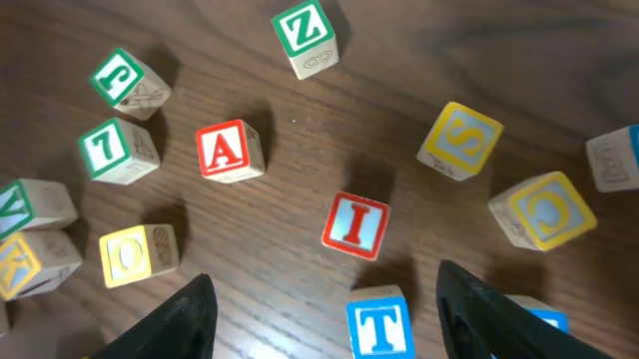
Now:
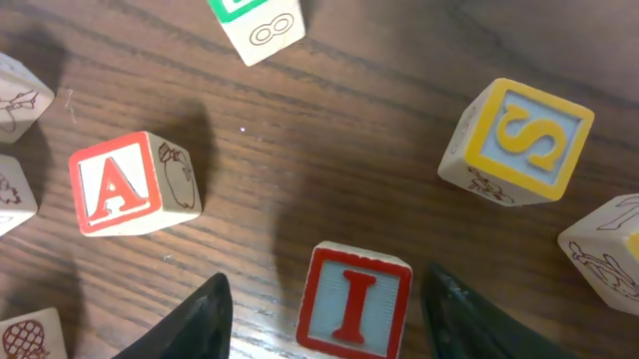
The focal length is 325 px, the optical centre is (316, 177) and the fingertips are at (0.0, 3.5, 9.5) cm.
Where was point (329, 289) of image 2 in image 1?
[342, 213]
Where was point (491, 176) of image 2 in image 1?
[441, 158]
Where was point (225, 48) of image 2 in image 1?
[285, 67]
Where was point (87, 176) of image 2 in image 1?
[206, 143]
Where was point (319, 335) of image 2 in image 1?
[335, 239]
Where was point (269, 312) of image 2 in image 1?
[304, 236]
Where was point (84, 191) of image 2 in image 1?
[204, 152]
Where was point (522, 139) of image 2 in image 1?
[460, 138]
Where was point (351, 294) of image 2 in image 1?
[355, 217]
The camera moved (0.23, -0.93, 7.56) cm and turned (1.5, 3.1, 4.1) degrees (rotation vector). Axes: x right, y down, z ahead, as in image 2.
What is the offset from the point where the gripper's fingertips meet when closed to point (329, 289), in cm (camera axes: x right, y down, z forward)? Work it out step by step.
Same point in image 1: (342, 213)
Lens distortion: small
Without the rotation = (342, 213) rotated by (-1.5, -3.1, -4.1) degrees = (327, 220)
Shift in y = 220 - 289 = -69 px
Pixels from centre = 220 - 177 = 43 px
Depth = (focal length · move down - pixels from centre · move ahead) / shift = (325 · (-0.93) - 43 · 7.56) / (-69) = (-302.25 - 325.08) / (-69) = -627.33 / (-69) = 9.1 cm
Right of the camera = (x - centre x) · depth / focal length = (329 - 316) · 9.1 / 325 = 0.4 cm
Down from the camera = (y - centre y) · depth / focal length = (289 - 177) · 9.1 / 325 = 3.1 cm
Offset = (right, down, depth) - fingertips = (0.4, 3.1, 9.1) - (0.0, 3.5, 9.5) = (0.4, -0.4, -0.4) cm
If I closed now, would that point be between the fingertips? yes
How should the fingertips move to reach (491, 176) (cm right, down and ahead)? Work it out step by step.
Same point in image 1: (441, 158)
Lens distortion: small
Without the rotation = (441, 158) rotated by (-1.5, -3.1, -4.1) degrees = (420, 159)
Shift in x = 420 - 491 = -71 px
Pixels from centre = 420 - 316 = 104 px
Depth = (focal length · move right - pixels from centre · move ahead) / shift = (325 · 0.23 - 104 · 7.56) / (-71) = (74.75 - 786.24) / (-71) = -711.49 / (-71) = 10.0 cm
Right of the camera = (x - centre x) · depth / focal length = (491 - 316) · 10.0 / 325 = 5.4 cm
Down from the camera = (y - centre y) · depth / focal length = (176 - 177) · 10.0 / 325 = 0.0 cm
Offset = (right, down, depth) - fingertips = (5.4, 0.0, 10.0) - (0.0, 3.5, 9.5) = (5.4, -3.5, 0.5) cm
If I closed now, would that point be between the fingertips? no
